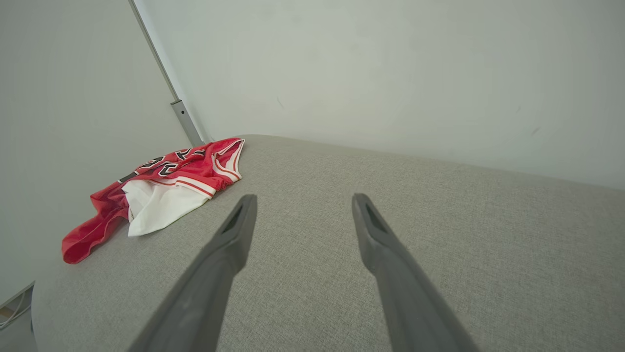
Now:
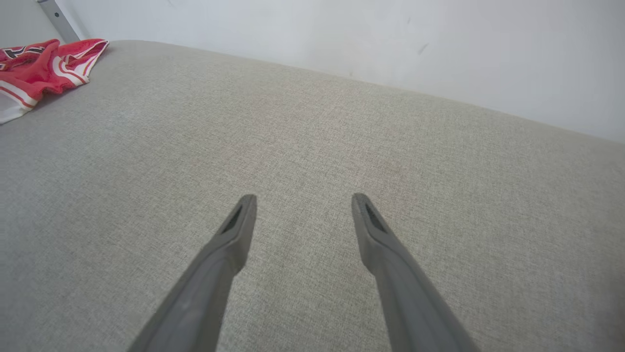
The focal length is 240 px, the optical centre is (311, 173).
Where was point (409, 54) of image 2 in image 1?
[523, 134]
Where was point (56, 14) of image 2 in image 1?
[182, 112]
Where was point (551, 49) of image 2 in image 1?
out of view
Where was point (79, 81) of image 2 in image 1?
[235, 177]
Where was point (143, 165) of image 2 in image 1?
[325, 265]
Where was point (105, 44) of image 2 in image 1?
[242, 142]
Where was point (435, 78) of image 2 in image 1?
[554, 154]
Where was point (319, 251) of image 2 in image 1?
out of view
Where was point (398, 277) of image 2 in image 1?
on the gripper
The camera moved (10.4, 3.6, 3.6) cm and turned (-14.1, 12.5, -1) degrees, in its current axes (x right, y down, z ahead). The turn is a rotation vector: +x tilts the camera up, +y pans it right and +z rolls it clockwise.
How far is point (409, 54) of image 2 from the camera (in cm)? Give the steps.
Match in image 1: (523, 134)
Lens distortion: too large to triangulate
Estimated depth ≈ 39.3 cm
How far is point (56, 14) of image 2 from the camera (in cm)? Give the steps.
Match in image 1: (182, 112)
Lens distortion: too large to triangulate
Estimated depth ≈ 67.8 cm
